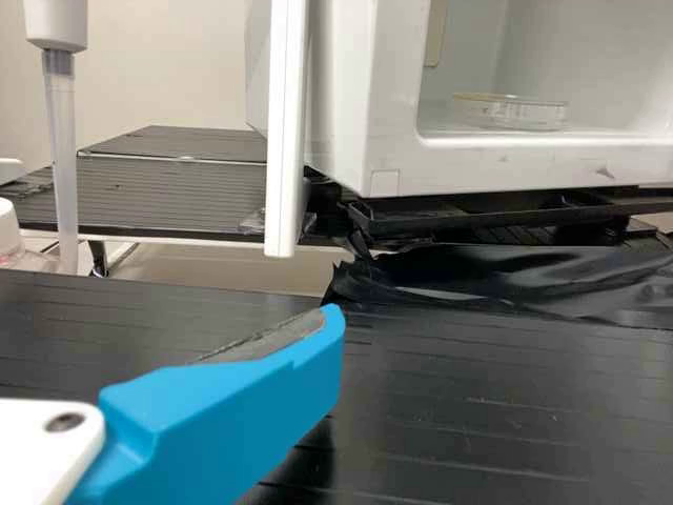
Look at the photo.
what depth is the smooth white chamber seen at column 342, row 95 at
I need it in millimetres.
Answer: 298 mm
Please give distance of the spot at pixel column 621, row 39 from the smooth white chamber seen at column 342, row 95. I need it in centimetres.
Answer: 31.5 cm
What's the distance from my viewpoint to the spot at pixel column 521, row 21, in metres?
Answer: 0.556 m
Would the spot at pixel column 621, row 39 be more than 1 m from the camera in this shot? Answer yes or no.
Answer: no
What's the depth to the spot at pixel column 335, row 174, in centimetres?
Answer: 32.0 cm
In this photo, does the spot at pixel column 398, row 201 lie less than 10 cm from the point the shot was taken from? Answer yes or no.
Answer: no
